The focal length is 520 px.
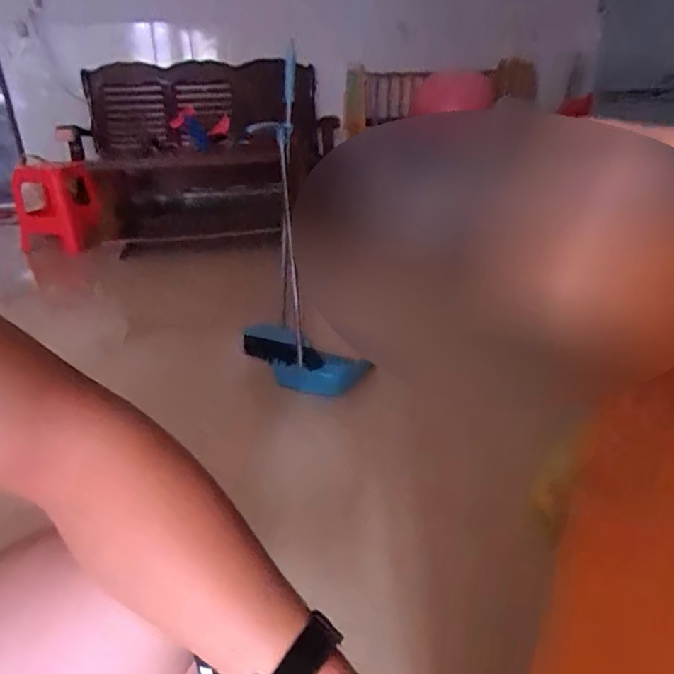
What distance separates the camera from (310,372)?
4.967 feet

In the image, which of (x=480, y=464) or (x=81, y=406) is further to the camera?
(x=480, y=464)

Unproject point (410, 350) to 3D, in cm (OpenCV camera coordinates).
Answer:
(19.5, 3.6, 136.4)

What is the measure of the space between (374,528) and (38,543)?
104.2cm

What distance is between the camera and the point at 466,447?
46.60 inches

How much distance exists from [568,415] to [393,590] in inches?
23.28

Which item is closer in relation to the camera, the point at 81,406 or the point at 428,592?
the point at 81,406

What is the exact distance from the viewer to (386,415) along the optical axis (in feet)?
4.39

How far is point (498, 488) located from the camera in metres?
1.15

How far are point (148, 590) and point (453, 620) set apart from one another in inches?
41.74

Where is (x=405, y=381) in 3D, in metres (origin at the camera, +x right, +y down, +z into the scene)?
(0.180, 0.119, 1.366)

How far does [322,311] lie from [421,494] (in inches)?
24.04

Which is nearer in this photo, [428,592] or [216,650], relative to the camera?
[216,650]

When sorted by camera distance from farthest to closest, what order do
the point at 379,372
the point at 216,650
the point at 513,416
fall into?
the point at 379,372 > the point at 513,416 > the point at 216,650

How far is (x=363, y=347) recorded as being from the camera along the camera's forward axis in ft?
4.82

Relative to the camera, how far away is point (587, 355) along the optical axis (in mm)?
973

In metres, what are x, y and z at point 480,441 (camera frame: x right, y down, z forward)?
(0.323, 0.235, 1.165)

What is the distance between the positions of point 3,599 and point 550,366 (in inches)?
37.79

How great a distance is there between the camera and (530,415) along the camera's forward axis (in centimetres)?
109.4

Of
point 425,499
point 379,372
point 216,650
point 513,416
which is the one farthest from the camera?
point 379,372

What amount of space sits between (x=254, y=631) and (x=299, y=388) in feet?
3.98

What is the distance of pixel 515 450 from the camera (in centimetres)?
111.9

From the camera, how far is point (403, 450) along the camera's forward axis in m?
1.27
